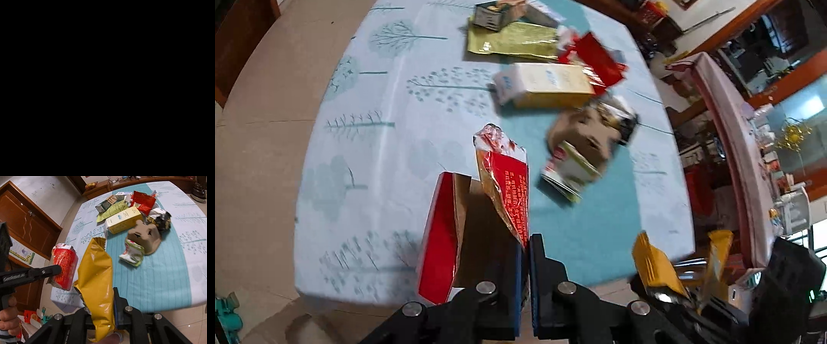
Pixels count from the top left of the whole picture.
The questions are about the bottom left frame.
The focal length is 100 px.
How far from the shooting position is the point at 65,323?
6.3 cm

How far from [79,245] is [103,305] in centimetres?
34.1

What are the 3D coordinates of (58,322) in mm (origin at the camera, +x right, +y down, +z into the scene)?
(-38, 50, 60)

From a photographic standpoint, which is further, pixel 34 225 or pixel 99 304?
pixel 34 225

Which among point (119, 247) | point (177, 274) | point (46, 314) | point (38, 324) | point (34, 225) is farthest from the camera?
point (34, 225)

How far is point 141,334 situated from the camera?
4.7 centimetres

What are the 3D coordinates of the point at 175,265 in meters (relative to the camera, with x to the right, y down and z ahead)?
(0.173, 0.010, 0.184)

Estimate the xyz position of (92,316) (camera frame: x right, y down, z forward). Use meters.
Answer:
(-0.009, 0.046, 0.069)

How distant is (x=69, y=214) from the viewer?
2425mm

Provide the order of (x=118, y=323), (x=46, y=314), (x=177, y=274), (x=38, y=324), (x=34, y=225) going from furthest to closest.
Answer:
(x=34, y=225) → (x=46, y=314) → (x=38, y=324) → (x=177, y=274) → (x=118, y=323)

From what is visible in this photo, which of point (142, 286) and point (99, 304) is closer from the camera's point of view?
point (99, 304)

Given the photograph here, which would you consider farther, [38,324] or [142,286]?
[38,324]

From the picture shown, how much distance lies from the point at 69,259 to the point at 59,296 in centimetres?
20.2

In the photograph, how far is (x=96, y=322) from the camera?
68 mm

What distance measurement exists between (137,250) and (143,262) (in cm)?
3.4

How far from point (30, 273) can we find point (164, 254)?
0.917 ft

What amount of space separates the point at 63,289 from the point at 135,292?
16.0 cm

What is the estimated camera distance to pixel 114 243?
0.30 m

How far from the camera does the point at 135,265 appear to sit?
23.0 centimetres

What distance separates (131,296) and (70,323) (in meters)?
0.17

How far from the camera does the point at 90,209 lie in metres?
0.50

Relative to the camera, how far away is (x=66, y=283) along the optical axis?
0.18 m

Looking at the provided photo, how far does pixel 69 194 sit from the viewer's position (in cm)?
245.0
